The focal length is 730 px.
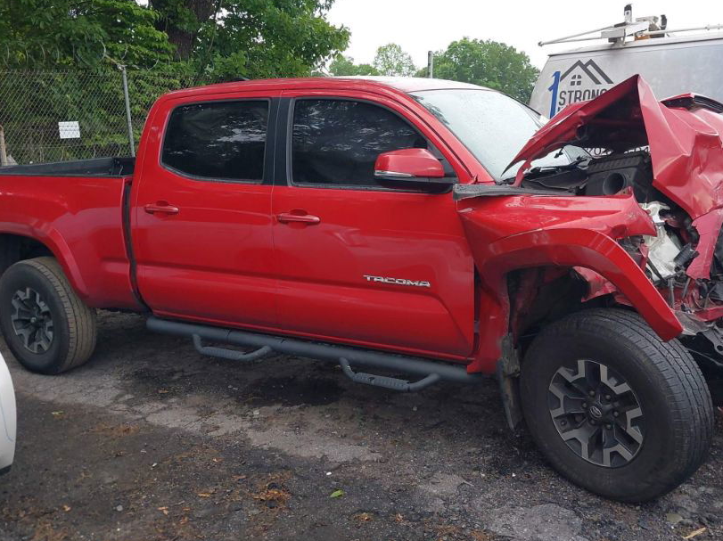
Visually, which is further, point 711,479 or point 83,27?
point 83,27

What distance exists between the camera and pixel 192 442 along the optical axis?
13.4 ft

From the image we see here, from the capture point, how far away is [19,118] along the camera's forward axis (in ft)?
33.3

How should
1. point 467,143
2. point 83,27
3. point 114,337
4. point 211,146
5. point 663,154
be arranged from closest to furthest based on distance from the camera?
point 663,154
point 467,143
point 211,146
point 114,337
point 83,27

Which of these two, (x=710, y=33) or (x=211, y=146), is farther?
(x=710, y=33)

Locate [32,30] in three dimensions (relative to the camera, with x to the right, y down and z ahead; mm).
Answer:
(-5246, -3826, 11590)

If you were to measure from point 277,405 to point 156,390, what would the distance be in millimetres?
901

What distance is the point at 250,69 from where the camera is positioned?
1477 cm

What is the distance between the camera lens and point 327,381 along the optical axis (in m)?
4.93

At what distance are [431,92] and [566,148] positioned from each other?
109 cm

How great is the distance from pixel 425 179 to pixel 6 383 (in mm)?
2096

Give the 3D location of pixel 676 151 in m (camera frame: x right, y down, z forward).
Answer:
(1.38, -0.53, 3.18)

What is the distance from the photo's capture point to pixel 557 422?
342 centimetres

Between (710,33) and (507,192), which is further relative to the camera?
(710,33)

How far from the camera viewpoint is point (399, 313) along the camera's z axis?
3.80 m

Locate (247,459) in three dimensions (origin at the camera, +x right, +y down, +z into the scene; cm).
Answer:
(-60, 99, 386)

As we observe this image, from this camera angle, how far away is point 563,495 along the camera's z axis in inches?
134

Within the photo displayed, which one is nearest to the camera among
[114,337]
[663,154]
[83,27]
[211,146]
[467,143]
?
[663,154]

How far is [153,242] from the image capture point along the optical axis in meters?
4.64

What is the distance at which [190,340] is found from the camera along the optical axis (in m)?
5.87

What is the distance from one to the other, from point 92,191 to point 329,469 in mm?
2469

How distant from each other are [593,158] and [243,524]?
2512 millimetres

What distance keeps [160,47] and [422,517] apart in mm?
12103
